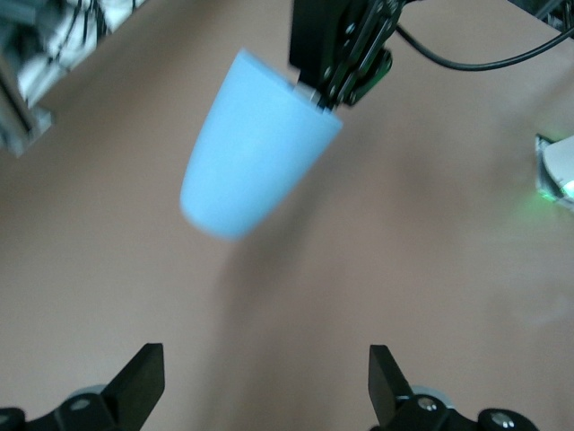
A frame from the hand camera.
**tcp to the light-blue cup along the approach axis, how far
Round it. Tell me briefly.**
Roughly 10 centimetres.

**In the end effector's frame, what is the left/right and up/down move toward the light-blue cup? Round it. Reply in plain English.**
1 centimetre left and 12 centimetres up to line up with the light-blue cup.

